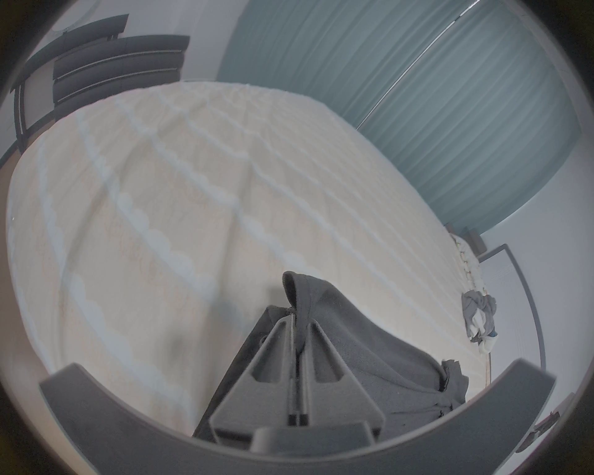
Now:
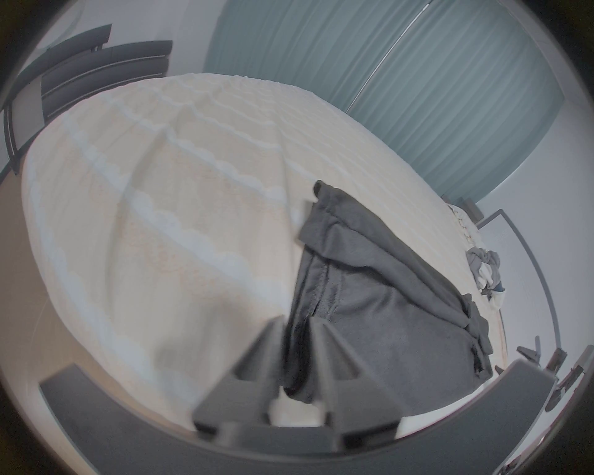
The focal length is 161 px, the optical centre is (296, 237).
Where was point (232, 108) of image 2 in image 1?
[207, 131]
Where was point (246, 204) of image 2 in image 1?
[171, 297]
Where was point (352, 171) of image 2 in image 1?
[339, 218]
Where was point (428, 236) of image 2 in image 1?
[421, 292]
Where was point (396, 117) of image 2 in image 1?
[410, 137]
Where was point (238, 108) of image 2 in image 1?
[215, 130]
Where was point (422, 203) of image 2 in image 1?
[423, 242]
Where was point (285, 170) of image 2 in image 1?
[235, 236]
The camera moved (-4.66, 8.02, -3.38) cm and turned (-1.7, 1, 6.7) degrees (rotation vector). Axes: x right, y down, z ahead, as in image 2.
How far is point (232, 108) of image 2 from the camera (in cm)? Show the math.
In image 1: (207, 131)
Lens distortion: too large to triangulate
Depth by eye ≈ 23.1 cm
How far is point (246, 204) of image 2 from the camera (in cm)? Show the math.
In image 1: (171, 297)
Lens distortion: too large to triangulate
Depth by eye ≈ 13.0 cm
